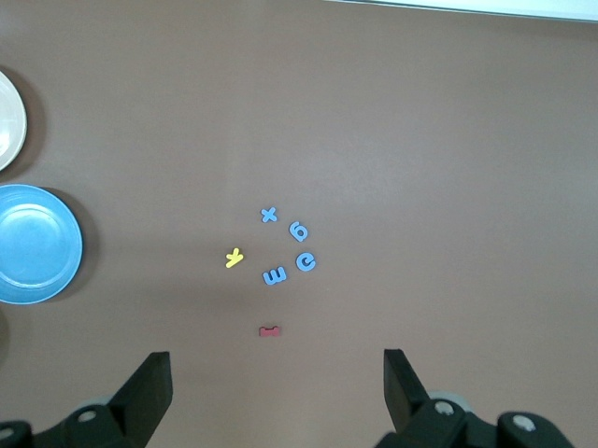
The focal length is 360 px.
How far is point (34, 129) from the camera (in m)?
0.603
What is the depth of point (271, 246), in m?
0.629
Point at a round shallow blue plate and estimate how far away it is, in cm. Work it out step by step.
Pixel: (40, 232)
Edges: (41, 188), (41, 300)
Size in pixels = 300 - 188 = 112 px
True size ≈ 18.6 cm
Distance = focal length * true size / size in pixels = 360 * 18.6 / 112 = 59.8 cm
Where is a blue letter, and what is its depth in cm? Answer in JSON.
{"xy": [273, 277], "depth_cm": 63.0}
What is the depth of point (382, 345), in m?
0.648
